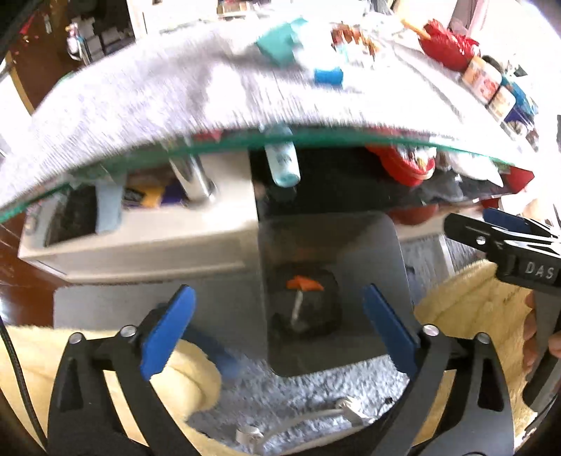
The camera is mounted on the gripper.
<question>Estimate the extra distance from the camera to the spot at column 120, row 320 compared with the spot at column 346, row 237. Measure in centimeters.</question>
<answer>11.2 centimeters</answer>
<question>Say the depth of the spot at column 328, row 151. Measure in centimeters.</question>
<answer>35.6 centimeters</answer>
<question>What distance is the spot at column 321, row 247 from the camera at (centimeters)?</question>
<answer>26.4 centimeters</answer>
<question>depth from camera for the spot at column 273, row 198
Measure in centimeters.</question>
<answer>30.5 centimeters</answer>
<question>quick check: the spot at column 460, row 261 or the spot at column 367, row 203 closer to cam?</question>
<answer>The spot at column 367, row 203</answer>
<question>Measure how far the spot at column 346, row 237 and the spot at column 367, row 203 are from each other. Measure in centimeters.</question>
<answer>8.3 centimeters</answer>
